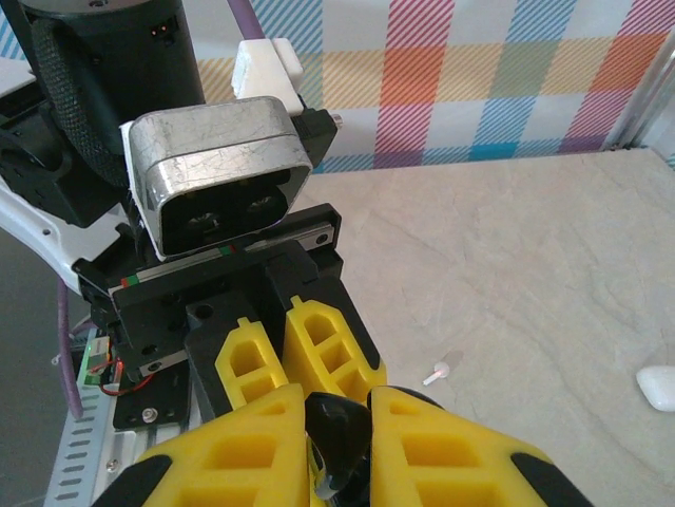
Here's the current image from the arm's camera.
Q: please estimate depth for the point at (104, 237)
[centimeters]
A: About 34.4 cm from the camera.
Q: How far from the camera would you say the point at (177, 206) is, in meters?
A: Its depth is about 0.097 m.
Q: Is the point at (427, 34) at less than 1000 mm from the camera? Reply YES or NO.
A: YES
